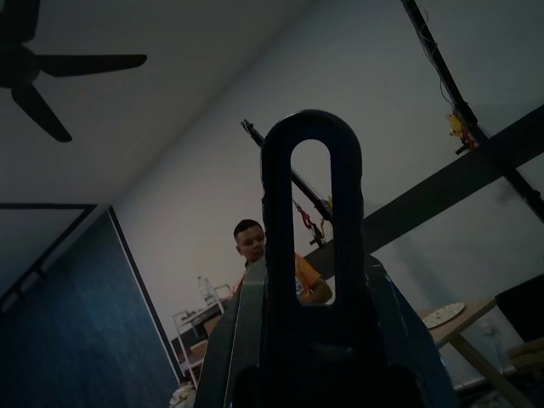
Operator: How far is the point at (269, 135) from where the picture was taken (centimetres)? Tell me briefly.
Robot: The distance from the camera to the point at (269, 135) is 8.0 centimetres.
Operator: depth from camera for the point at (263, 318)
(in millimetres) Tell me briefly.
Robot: The estimated depth of the point at (263, 318) from the camera is 73 millimetres.
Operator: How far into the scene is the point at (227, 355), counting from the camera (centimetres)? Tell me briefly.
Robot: The distance between the lens and the point at (227, 355) is 6.8 centimetres.
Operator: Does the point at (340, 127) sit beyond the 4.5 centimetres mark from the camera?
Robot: yes
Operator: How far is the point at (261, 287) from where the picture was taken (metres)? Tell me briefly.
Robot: The point at (261, 287) is at a depth of 0.081 metres.
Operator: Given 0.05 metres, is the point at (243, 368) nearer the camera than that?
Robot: no
